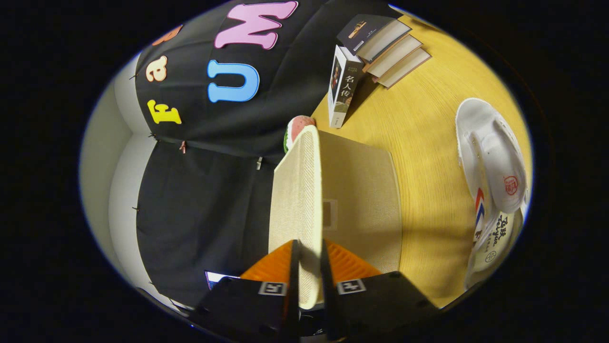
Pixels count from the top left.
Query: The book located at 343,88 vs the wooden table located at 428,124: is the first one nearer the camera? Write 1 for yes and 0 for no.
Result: 0
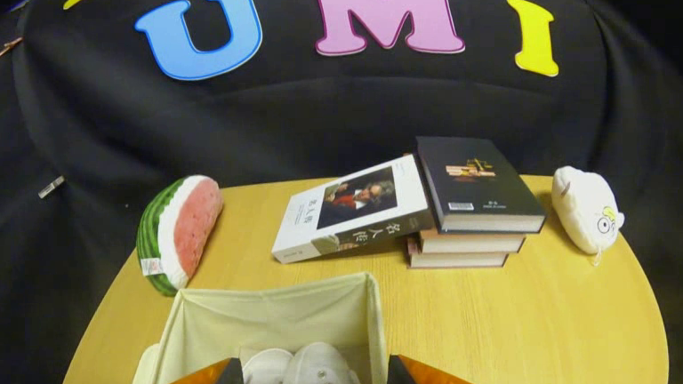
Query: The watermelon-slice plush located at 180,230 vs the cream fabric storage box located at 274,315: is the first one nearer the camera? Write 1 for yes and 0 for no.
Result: 0
